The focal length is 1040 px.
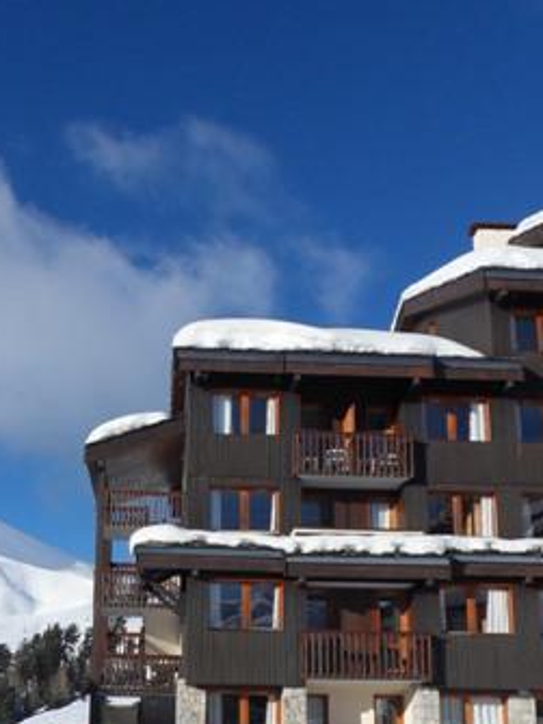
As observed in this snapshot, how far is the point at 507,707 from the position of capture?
24869mm

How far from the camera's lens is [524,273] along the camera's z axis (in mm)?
28801

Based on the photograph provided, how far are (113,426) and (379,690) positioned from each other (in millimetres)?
10514

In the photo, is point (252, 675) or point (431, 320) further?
point (431, 320)

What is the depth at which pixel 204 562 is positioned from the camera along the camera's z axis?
24.2 metres

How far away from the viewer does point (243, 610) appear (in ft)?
80.2

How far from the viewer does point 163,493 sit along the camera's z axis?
92.6 ft

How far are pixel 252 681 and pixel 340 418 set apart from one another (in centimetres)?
802

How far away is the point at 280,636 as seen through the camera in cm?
2429

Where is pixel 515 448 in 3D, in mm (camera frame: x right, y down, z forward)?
(6376, 2301, 27693)

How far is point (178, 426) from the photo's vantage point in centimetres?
2943

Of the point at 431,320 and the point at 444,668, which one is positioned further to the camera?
the point at 431,320

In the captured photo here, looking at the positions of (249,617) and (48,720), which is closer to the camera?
(249,617)

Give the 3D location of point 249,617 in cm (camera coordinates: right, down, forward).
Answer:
(-50, 610, 2444)

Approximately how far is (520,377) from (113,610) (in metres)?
12.3

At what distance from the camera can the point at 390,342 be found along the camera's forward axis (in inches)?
1094

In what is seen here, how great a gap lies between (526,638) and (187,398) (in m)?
10.3

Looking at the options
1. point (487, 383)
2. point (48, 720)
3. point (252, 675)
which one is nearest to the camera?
point (252, 675)

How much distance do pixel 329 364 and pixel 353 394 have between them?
57.9 inches

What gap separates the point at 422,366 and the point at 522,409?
3375 millimetres

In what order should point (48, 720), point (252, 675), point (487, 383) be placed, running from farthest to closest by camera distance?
1. point (48, 720)
2. point (487, 383)
3. point (252, 675)

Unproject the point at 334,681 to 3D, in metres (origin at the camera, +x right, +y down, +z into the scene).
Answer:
(1.55, 7.80, 24.90)

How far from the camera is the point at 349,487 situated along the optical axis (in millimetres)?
27424
